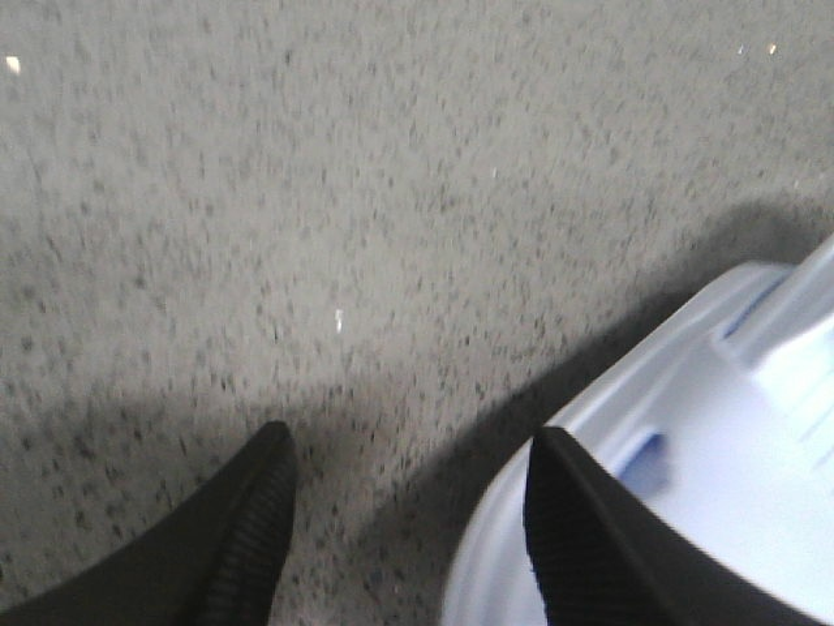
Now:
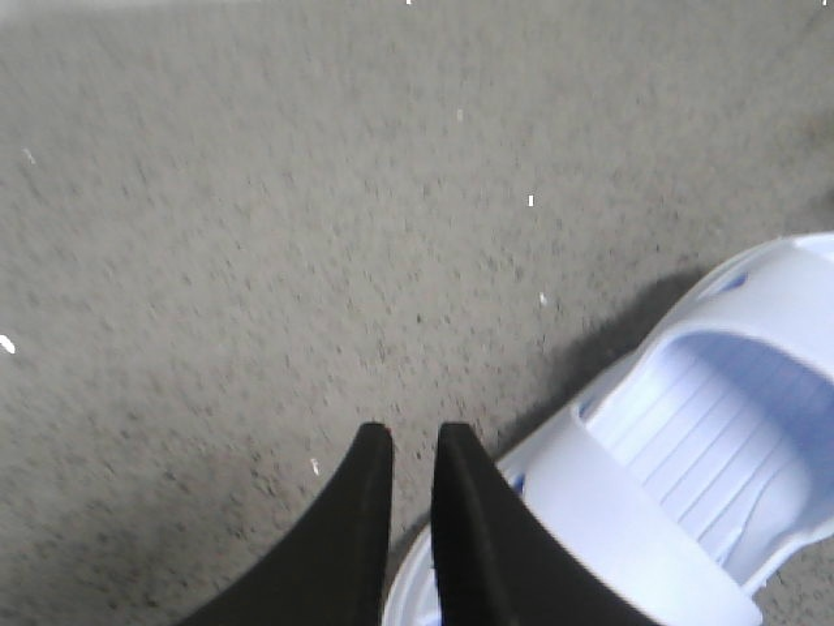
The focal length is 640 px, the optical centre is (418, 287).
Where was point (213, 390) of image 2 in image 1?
[220, 190]
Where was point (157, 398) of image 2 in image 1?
[141, 178]
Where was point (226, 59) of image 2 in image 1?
out of view
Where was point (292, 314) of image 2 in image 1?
[339, 123]
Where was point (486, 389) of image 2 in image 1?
[558, 283]
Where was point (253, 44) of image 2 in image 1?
out of view
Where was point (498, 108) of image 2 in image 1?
out of view
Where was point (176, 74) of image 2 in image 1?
out of view
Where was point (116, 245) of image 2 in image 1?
out of view
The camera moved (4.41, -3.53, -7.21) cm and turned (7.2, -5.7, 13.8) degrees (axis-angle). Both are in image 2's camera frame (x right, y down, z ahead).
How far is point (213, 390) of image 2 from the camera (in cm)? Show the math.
In image 1: (220, 190)
Lens distortion: small
Corrected for the turn = (220, 190) rotated by (-7.2, 5.7, -13.8) degrees = (281, 313)
Parallax in y = 313 - 390 = -77 px
Pixels from centre = 313 - 287 = 26 px
Depth = (focal length × move down - pixels from centre × move ahead) / parallax = (640 × (-3.53) - 26 × (-7.21)) / (-77) = (-2259.2 - (-187.46)) / (-77) = -2071.74 / (-77) = 26.9 cm
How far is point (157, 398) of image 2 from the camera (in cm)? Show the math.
In image 1: (141, 178)
Lens distortion: small
Corrected for the turn = (141, 178) rotated by (-7.2, 5.7, -13.8) degrees = (207, 320)
Parallax in y = 320 - 398 = -78 px
Pixels from centre = 320 - 287 = 33 px
Depth = (focal length × move down - pixels from centre × move ahead) / parallax = (640 × (-3.53) - 33 × (-7.21)) / (-78) = (-2259.2 - (-237.93)) / (-78) = -2021.27 / (-78) = 25.9 cm
